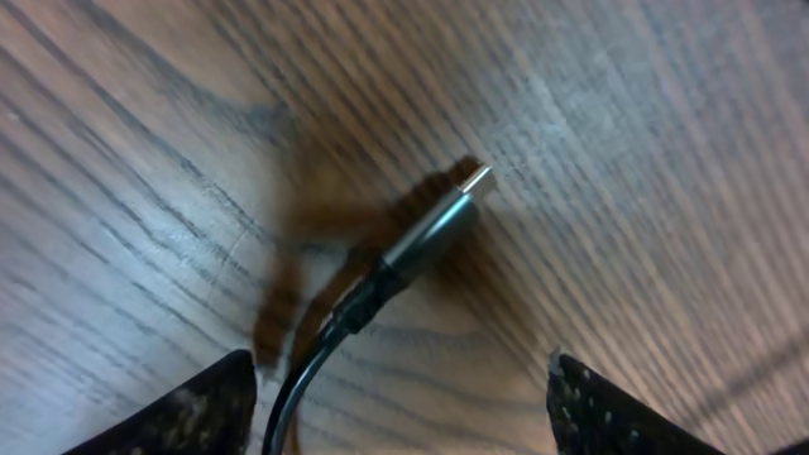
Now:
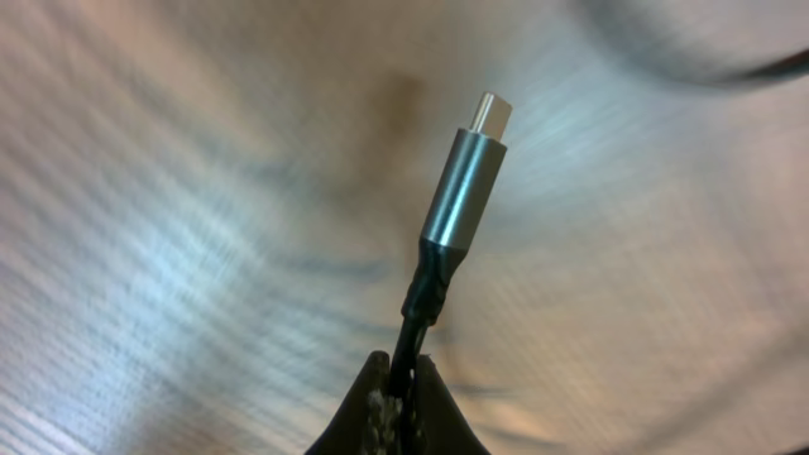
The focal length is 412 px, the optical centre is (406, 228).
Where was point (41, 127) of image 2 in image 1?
out of view
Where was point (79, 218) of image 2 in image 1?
out of view
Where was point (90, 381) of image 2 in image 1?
[20, 397]
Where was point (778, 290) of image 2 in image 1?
out of view
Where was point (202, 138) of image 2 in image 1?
[157, 80]
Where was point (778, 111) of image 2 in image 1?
out of view
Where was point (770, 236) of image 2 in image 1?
out of view
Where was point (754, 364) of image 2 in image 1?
out of view
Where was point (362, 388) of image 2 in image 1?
on the gripper
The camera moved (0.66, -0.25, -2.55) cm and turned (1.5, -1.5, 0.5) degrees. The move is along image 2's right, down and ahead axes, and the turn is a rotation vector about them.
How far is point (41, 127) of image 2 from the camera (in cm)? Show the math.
In image 1: out of view, so can't triangulate
Depth by eye ≈ 10.3 cm
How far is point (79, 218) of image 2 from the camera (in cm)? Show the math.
In image 1: out of view, so can't triangulate
Depth by eye ≈ 11.1 cm
